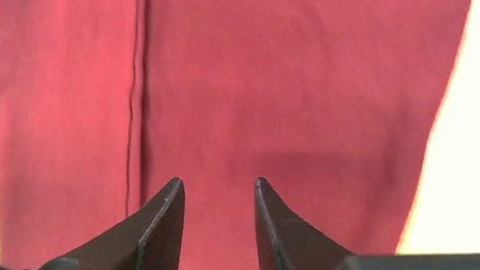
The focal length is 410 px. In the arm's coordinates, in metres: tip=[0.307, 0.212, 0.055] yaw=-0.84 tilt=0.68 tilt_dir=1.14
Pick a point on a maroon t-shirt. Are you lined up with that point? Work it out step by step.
Maroon t-shirt: pixel (262, 18)
Going straight down, the gripper lands at: (247, 154)
Offset right in the picture ≈ 0.007 m
Offset up in the picture ≈ 0.060 m
Picture right, in the arm's axes = (cos(yaw), sin(yaw)) = (cos(-0.84), sin(-0.84)) = (0.667, -0.745)
Picture up, in the arm's axes = (-sin(yaw), cos(yaw)) = (0.745, 0.667)
Move = offset right * picture right + offset up * picture up = 0.007 * (0.667, -0.745) + 0.060 * (0.745, 0.667) = (0.049, 0.035) m
New position = tip + move = (0.307, 0.212) + (0.049, 0.035) = (0.356, 0.247) m
Length of the move = sqrt(0.049^2 + 0.035^2) = 0.060 m
Lined up (within 0.02 m)? 0.060 >= 0.02, so no
